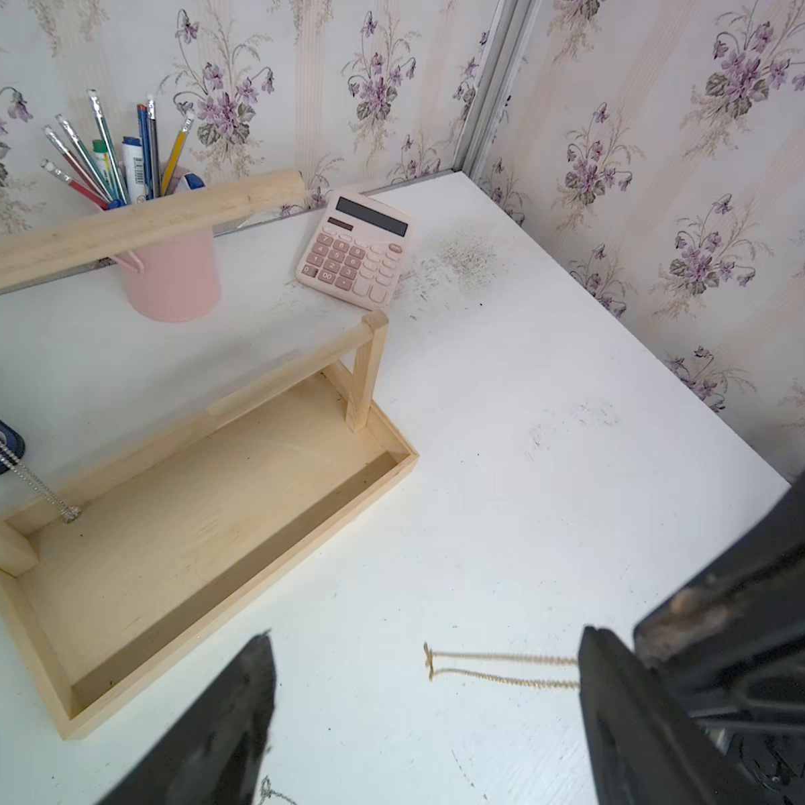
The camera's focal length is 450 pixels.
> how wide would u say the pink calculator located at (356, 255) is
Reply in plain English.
To fit around the pink calculator located at (356, 255), the fingers should spread 12.1 centimeters.
